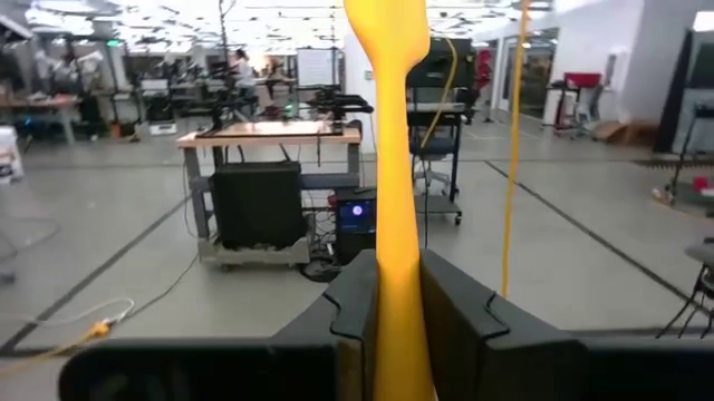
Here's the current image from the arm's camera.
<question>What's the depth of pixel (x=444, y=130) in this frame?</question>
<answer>3.2 m</answer>
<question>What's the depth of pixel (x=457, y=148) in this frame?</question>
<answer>3.2 m</answer>
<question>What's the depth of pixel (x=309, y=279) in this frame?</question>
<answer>2.3 m</answer>
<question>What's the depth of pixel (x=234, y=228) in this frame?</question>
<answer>2.4 m</answer>
